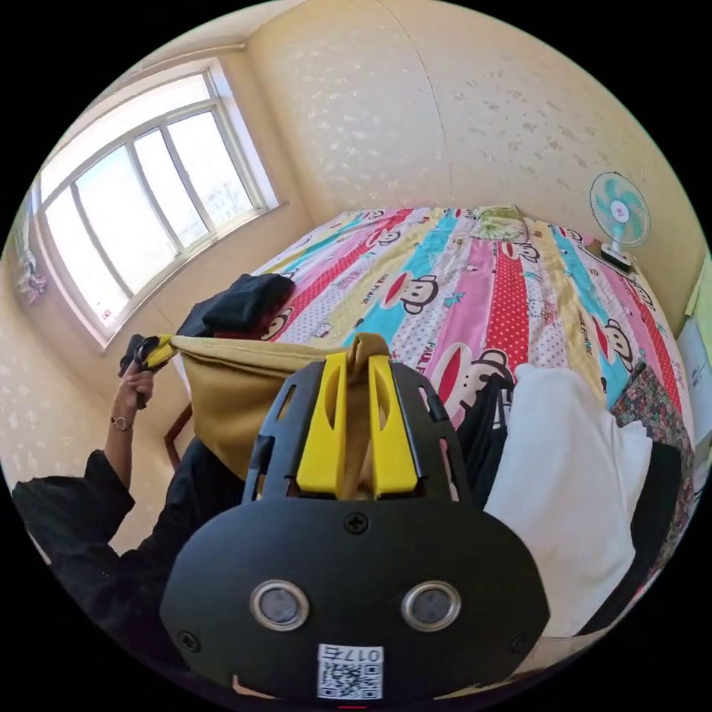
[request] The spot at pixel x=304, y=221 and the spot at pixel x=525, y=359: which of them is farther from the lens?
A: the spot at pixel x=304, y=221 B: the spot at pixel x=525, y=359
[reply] A
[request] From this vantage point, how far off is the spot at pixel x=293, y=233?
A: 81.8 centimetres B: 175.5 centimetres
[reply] B
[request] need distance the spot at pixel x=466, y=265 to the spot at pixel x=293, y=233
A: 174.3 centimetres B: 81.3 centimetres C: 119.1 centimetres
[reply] A
